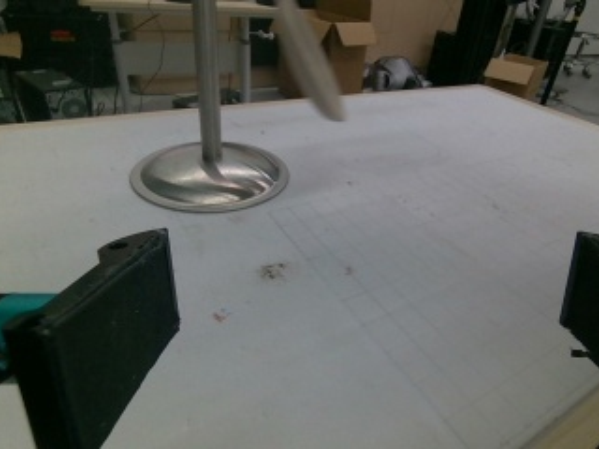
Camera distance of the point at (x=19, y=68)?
228.9 centimetres
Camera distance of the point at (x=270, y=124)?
54.1 centimetres
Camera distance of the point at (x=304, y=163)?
44.7 centimetres
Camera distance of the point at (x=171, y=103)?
239.1 centimetres
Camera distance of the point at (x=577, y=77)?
379.8 centimetres
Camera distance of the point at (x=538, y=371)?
23.3 centimetres
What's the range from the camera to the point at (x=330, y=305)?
27.0 centimetres
